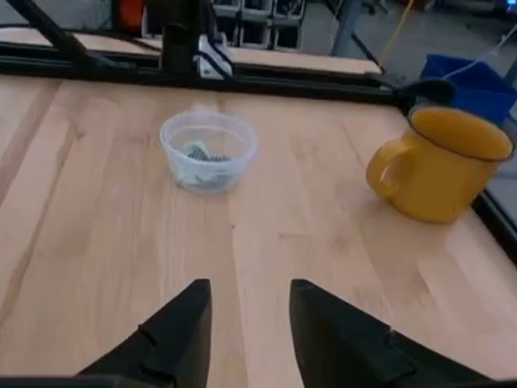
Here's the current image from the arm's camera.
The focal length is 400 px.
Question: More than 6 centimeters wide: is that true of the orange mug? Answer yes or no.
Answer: yes

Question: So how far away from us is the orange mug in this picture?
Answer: It's 40.1 centimeters away.

